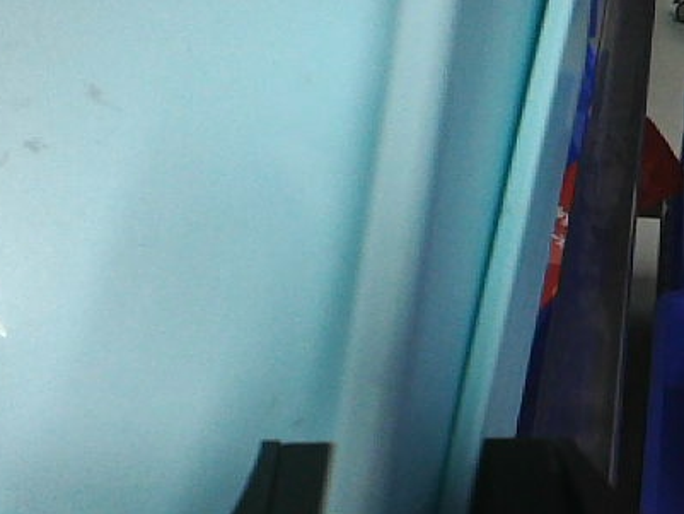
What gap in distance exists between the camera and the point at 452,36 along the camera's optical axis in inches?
3.71

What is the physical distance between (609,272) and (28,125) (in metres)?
0.334

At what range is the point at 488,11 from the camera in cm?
10.2

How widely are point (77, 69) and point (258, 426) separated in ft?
0.295

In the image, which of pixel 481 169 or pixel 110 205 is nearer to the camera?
pixel 481 169

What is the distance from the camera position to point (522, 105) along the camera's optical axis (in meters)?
0.120

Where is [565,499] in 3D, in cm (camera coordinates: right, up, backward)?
(2.6, -2.9, -9.8)

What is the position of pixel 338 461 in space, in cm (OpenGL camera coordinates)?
(0.0, -2.4, -10.0)

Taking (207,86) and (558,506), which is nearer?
(558,506)

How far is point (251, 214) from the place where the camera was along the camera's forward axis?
181 mm

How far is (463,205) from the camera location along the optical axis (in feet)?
0.348

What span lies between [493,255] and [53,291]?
0.109 meters

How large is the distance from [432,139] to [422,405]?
0.105ft

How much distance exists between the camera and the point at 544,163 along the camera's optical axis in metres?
0.126

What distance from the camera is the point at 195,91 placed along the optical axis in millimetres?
188

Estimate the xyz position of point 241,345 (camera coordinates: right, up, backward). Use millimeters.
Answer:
(-21, -18, -177)

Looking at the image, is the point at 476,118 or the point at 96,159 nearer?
the point at 476,118

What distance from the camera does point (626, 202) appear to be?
1.604 feet

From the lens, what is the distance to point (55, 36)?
19.8 centimetres

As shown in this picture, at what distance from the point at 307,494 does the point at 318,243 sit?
0.279 ft

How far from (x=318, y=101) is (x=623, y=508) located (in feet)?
0.378
